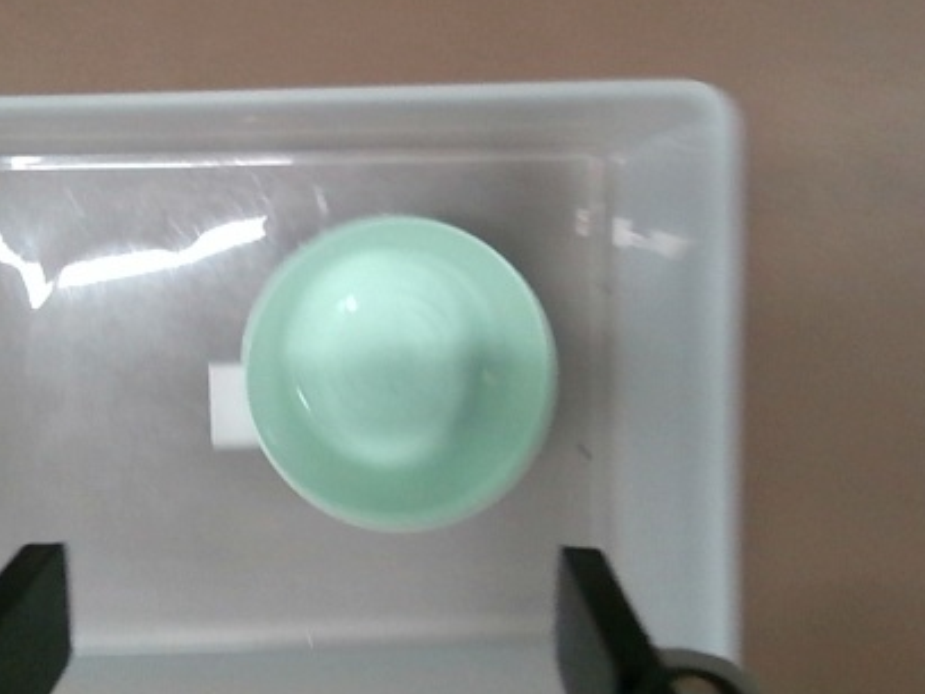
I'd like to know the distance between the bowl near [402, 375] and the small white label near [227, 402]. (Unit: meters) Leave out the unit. 0.076
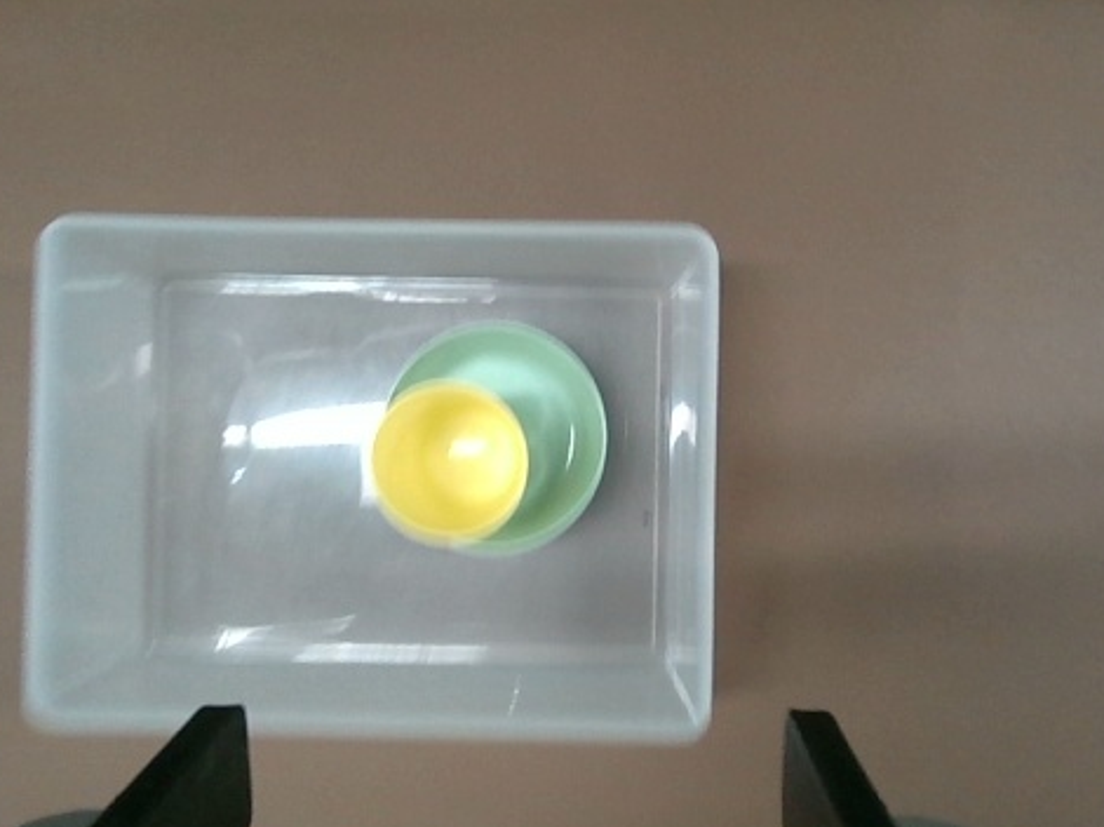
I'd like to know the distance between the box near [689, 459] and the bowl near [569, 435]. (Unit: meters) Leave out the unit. 0.070
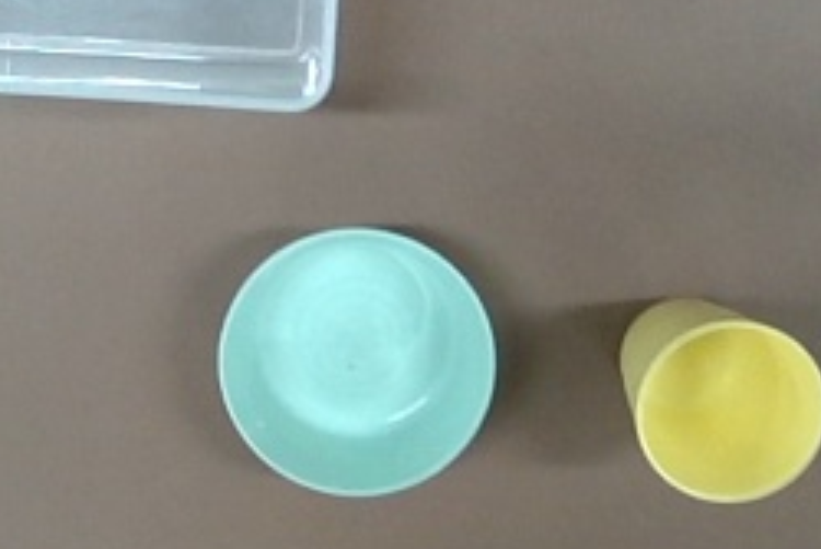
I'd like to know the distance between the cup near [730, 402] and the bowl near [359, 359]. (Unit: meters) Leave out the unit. 0.169
